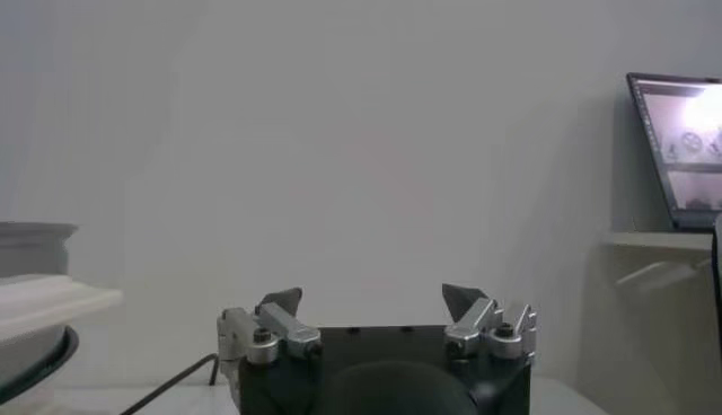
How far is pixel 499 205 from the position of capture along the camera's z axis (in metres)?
0.58

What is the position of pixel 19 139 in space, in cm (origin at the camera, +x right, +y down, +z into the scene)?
(-46.3, -10.1, 49.5)

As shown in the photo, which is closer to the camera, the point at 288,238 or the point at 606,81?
the point at 288,238

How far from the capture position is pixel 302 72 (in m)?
0.54

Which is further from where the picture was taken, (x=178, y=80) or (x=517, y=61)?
(x=517, y=61)

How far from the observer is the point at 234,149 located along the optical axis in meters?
0.53

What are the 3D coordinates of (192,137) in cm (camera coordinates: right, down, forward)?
(-24.2, -10.9, 52.2)

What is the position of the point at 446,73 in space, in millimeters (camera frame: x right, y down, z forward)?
(127, -217, 571)

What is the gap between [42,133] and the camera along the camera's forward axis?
0.50 m

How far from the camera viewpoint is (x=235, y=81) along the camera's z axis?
53.1 cm

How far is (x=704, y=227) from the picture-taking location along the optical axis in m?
0.50

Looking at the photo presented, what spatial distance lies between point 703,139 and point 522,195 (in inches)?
10.96

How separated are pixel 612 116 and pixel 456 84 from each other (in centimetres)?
27.1

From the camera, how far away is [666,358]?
1.987ft

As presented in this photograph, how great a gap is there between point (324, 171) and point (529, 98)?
0.35 meters

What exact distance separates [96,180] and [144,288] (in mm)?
161

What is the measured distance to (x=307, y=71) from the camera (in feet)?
1.78

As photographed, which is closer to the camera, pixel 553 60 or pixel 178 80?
pixel 178 80

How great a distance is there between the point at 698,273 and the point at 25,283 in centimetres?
64.4

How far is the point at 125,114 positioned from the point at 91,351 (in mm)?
329

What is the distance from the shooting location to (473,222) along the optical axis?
57.0cm
